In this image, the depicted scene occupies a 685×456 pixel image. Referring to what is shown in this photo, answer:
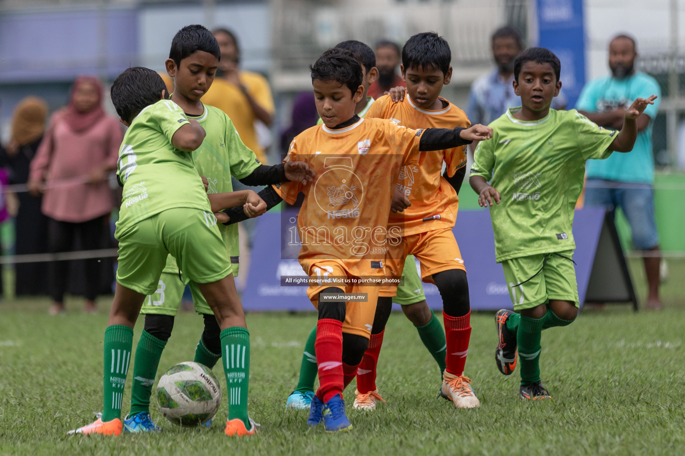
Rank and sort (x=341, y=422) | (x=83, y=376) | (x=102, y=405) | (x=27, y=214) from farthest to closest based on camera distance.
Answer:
(x=27, y=214), (x=83, y=376), (x=102, y=405), (x=341, y=422)

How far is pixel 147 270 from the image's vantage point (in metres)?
7.24

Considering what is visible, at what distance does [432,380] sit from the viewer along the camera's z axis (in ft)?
33.1

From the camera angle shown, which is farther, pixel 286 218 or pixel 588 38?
pixel 588 38

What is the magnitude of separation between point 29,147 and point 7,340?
7.60 metres

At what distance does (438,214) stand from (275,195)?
45.9 inches

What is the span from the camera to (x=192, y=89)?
26.1 ft

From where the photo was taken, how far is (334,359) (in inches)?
291

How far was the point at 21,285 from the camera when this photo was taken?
22078 mm

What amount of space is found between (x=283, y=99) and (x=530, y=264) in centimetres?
1985

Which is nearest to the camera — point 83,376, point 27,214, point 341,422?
point 341,422

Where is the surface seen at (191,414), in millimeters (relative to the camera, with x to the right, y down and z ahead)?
(-671, 827, 7422)

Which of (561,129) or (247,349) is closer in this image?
(247,349)

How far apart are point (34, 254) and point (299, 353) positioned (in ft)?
32.3

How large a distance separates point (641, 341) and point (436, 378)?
2.74m

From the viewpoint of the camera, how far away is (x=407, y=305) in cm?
930

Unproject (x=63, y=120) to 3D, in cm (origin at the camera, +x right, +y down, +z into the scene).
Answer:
(-306, -118, 1839)

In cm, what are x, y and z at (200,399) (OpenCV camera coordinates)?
(-63, 76, 745)

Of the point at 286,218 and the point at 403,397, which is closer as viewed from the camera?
the point at 403,397

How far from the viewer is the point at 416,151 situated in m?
7.83

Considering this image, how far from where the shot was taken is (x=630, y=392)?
28.3 feet

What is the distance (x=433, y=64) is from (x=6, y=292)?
16340 millimetres

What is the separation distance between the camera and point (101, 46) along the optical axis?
27297 mm
